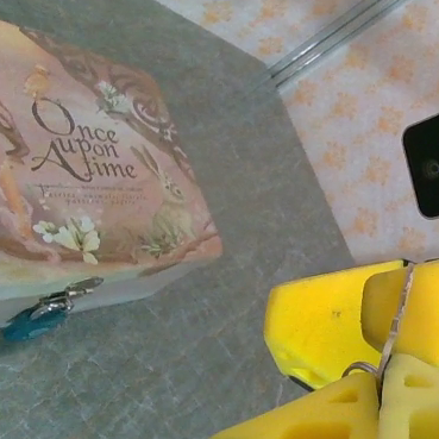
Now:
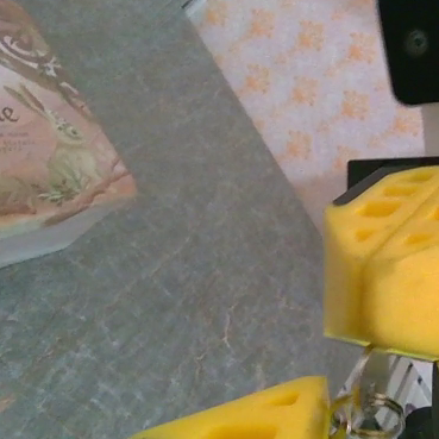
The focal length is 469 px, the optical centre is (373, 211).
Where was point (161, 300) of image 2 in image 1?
[222, 360]
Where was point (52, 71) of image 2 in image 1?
[169, 136]
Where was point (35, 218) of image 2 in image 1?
[135, 267]
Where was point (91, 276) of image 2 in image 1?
[164, 328]
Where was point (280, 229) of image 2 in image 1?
hidden
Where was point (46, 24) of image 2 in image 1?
[165, 94]
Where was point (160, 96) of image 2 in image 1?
[247, 164]
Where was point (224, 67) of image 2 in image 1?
[305, 141]
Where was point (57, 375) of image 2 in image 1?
[120, 423]
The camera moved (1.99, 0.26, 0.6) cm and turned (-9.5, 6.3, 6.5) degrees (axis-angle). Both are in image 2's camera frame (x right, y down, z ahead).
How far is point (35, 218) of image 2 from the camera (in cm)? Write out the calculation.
In image 1: (135, 267)
Lens distortion: too large to triangulate
Depth by eye: about 27.4 cm
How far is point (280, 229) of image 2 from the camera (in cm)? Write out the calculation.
In image 1: hidden, so can't triangulate
Depth by eye: about 68.5 cm
